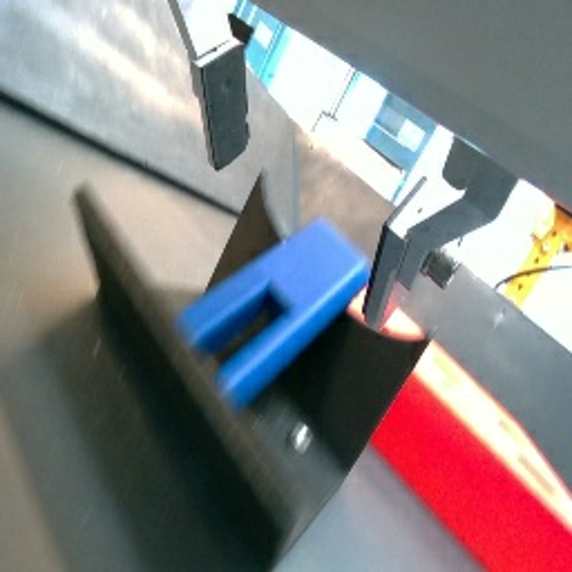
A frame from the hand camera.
The image puts the surface at (235, 436) at a depth of 9.2 cm.
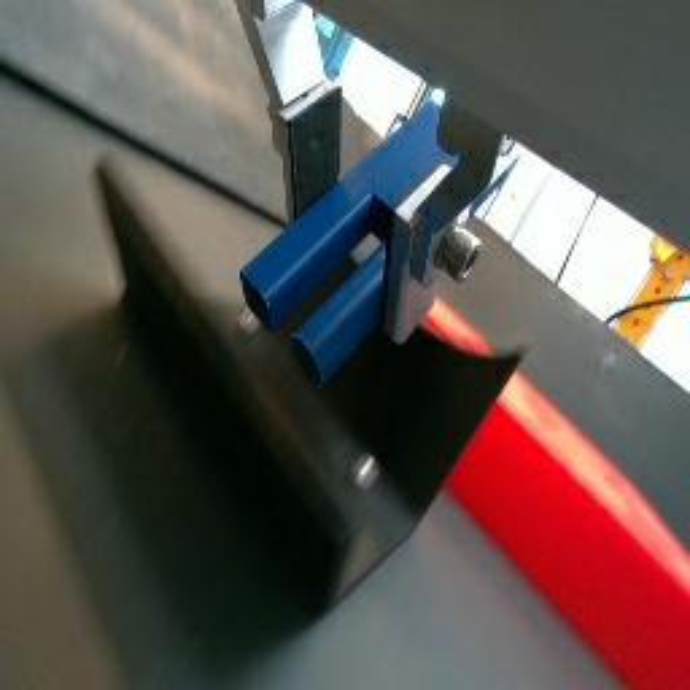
The image puts the surface at (66, 429) at a depth of 10.5 cm.
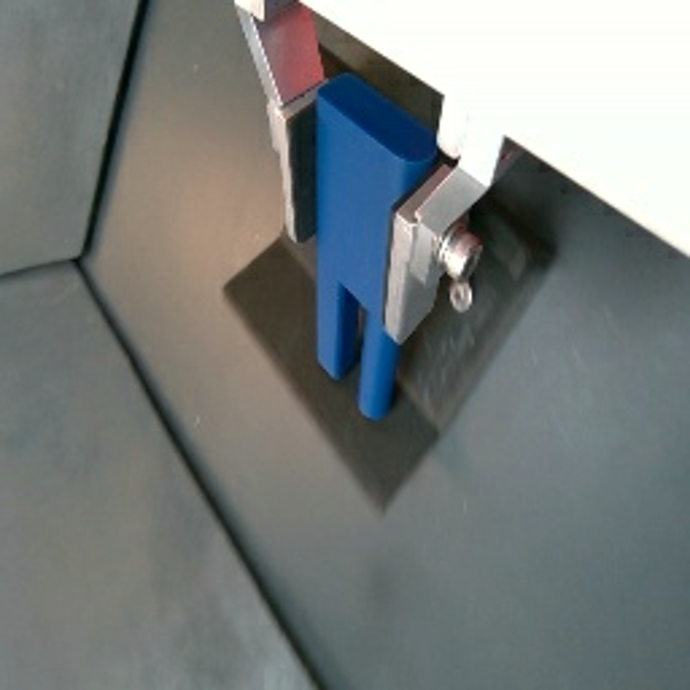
The image puts the surface at (225, 389) at a depth of 28.5 cm.
